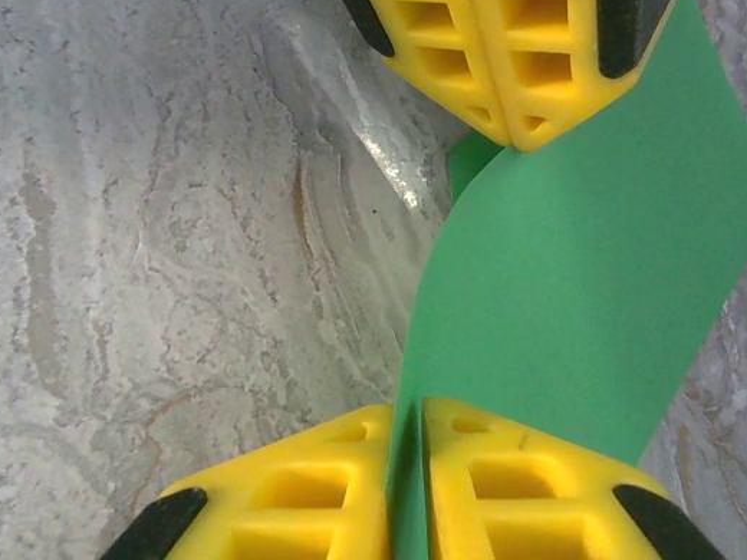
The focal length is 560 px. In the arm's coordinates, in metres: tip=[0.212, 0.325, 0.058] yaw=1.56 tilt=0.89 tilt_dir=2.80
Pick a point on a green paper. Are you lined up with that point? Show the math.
Green paper: at (591, 257)
Where the gripper would land if it went straight down: (345, 432)
Offset right in the picture ≈ 0.067 m
Offset up in the picture ≈ 0.046 m
Picture right, in the arm's axes = (cos(yaw), sin(yaw)) = (cos(1.56), sin(1.56)) = (0.011, 1.000)
Picture up, in the arm's axes = (-sin(yaw), cos(yaw)) = (-1.000, 0.011)
Move = offset right · picture right + offset up · picture up = 0.067 · (0.011, 1.000) + 0.046 · (-1.000, 0.011) = (-0.045, 0.068) m
Goal = tip + move = (0.212, 0.325) + (-0.045, 0.068) = (0.167, 0.393) m
Distance to move = √((-0.045)² + 0.068²) = 0.082 m
Lined up (within 0.02 m)? 0.082 ≥ 0.02, so no
